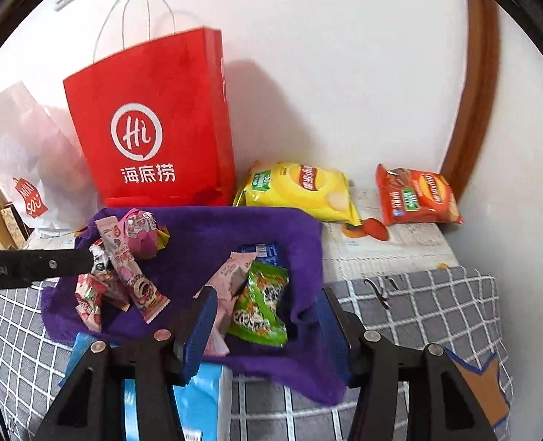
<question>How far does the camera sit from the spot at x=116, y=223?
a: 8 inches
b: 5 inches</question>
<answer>a</answer>
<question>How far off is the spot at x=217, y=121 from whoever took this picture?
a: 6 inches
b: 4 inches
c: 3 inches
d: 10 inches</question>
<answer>d</answer>
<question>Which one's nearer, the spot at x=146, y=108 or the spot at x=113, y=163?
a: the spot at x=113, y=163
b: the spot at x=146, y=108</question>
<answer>b</answer>
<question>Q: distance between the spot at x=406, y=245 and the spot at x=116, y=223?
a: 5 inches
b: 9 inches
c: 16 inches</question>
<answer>c</answer>
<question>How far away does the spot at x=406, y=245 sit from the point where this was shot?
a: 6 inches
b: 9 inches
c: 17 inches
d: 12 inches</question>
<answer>d</answer>
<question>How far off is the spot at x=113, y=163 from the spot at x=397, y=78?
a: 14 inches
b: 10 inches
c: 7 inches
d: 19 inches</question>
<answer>d</answer>
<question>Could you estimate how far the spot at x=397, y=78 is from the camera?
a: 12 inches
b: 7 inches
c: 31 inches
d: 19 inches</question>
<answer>a</answer>
